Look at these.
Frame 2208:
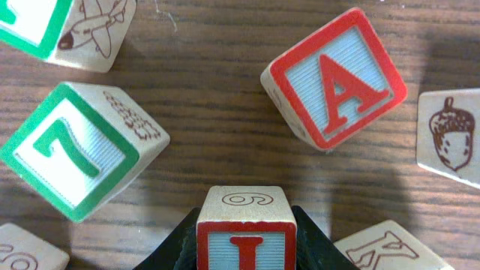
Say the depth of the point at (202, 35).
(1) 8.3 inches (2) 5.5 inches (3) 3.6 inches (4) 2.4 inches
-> 3
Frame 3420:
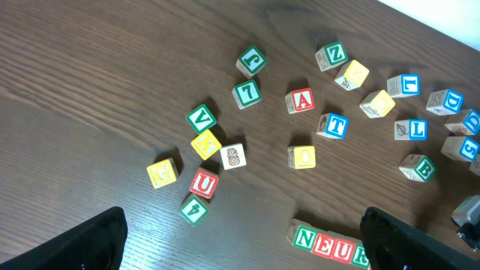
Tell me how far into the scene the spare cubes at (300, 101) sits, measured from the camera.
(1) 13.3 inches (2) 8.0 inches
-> 1
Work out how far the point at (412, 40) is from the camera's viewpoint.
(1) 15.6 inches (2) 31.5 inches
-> 1
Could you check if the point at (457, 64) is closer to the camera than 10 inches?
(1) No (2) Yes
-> 1
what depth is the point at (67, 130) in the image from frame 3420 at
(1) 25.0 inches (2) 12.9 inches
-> 2
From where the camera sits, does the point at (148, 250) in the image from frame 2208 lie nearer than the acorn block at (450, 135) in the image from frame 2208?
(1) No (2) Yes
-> 1
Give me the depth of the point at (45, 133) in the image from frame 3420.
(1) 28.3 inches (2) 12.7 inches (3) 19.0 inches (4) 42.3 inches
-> 2
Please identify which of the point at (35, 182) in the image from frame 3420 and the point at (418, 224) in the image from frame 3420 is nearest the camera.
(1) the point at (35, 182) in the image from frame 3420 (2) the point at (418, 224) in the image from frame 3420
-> 1
